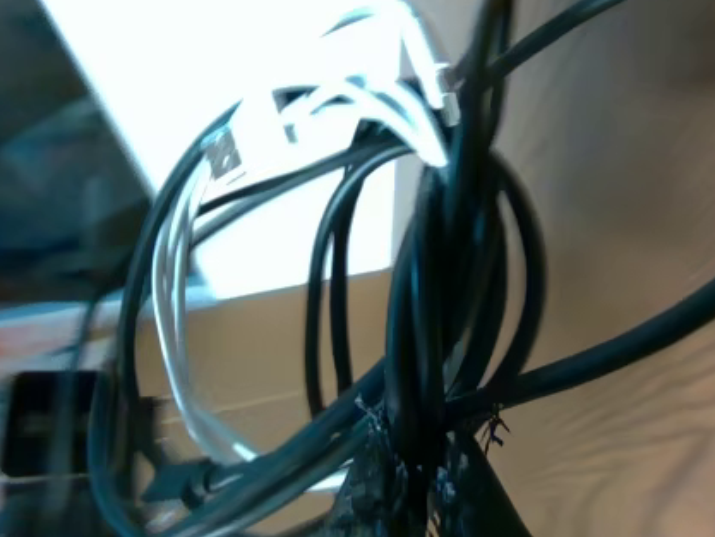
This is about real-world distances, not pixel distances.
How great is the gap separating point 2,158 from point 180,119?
0.462 meters

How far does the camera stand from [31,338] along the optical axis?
1.093 metres

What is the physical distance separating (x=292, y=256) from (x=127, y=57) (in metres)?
0.489

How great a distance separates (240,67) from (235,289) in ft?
1.776

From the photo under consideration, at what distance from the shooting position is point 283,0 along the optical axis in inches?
23.68

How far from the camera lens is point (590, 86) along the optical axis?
26.1 centimetres

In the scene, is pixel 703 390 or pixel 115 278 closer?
pixel 703 390

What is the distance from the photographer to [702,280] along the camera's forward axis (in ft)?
0.676

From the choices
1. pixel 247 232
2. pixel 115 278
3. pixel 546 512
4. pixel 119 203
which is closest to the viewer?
pixel 546 512

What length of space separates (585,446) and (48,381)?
0.974 ft

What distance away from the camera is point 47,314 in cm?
111.6

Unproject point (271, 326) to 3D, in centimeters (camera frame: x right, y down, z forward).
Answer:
(-16.7, 11.6, 112.1)

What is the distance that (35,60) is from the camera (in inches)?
35.66

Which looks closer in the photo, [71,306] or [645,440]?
[645,440]

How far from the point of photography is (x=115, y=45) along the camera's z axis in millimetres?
623

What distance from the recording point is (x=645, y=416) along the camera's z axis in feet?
0.864

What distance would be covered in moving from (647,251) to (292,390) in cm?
89.2

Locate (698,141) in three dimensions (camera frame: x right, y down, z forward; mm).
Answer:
(126, -47, 196)

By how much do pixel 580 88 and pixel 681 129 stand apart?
7.7cm

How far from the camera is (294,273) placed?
3.658 ft

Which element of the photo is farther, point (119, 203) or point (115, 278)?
point (115, 278)

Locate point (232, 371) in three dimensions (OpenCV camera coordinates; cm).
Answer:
(-23.5, 19.6, 107.8)

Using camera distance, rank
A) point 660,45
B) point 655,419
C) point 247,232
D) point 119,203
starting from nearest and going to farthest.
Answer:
point 660,45, point 655,419, point 247,232, point 119,203
